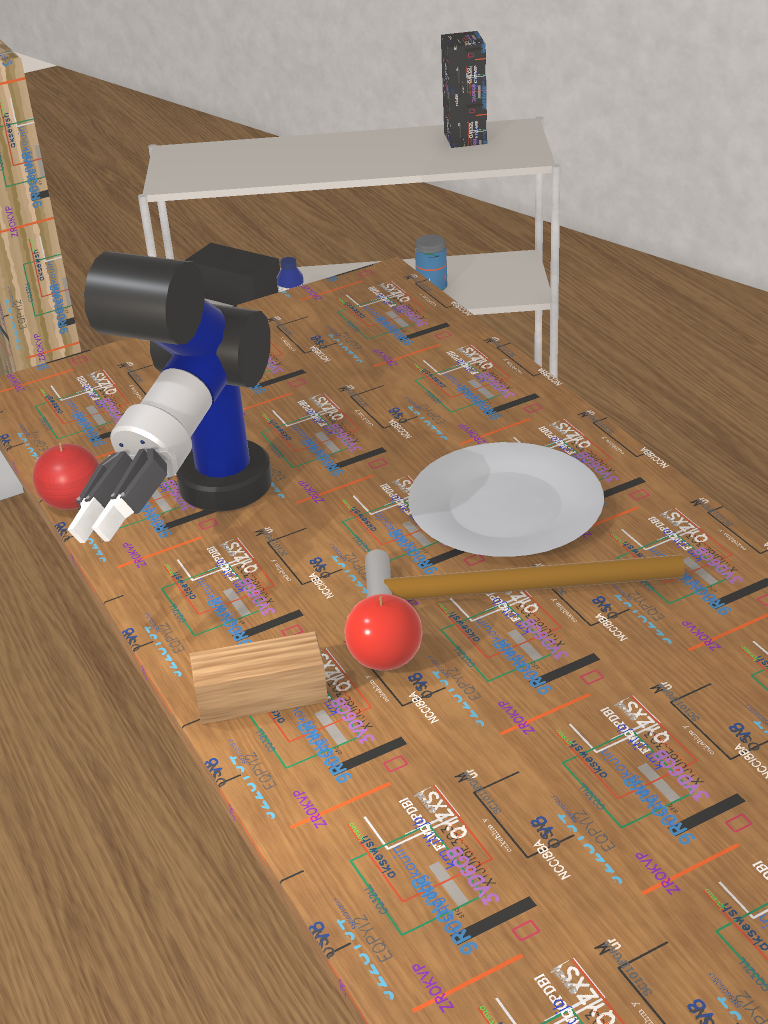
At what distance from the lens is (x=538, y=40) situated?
413.6cm

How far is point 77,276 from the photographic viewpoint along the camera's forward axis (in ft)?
14.17

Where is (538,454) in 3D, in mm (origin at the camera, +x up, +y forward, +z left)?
(69, 1786, -185)

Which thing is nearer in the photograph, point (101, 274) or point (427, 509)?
point (101, 274)

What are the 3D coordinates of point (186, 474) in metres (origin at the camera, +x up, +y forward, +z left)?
(0.044, 1.755, 0.233)

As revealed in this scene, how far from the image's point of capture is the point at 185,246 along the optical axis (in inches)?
174.72

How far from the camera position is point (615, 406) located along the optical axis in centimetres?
359.7

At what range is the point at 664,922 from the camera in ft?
4.08

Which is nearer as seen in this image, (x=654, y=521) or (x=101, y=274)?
(x=101, y=274)

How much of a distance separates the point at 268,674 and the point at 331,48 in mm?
3648

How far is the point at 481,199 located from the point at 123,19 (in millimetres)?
1680

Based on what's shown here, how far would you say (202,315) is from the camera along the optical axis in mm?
1567

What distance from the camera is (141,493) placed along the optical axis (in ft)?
4.94

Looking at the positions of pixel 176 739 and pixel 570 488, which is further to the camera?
pixel 176 739

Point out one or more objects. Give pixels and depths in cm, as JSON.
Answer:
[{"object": "block", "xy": [258, 677], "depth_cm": 144.2}, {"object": "plate", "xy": [506, 499], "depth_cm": 173.0}]

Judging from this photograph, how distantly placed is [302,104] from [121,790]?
9.595 feet

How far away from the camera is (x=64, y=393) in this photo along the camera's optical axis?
1.99 meters

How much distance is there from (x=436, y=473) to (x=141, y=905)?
1086 millimetres
